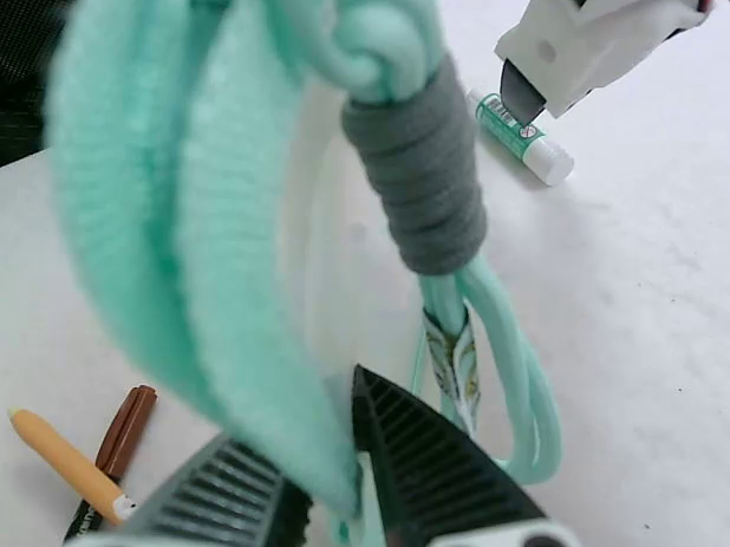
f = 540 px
Looking through the camera, point (571, 451) is about 20.8 centimetres away.
From the viewpoint of this photo, point (597, 337) is 22.7 centimetres away.
The direct distance between point (91, 522) and point (469, 34) works out to 29.8 centimetres.
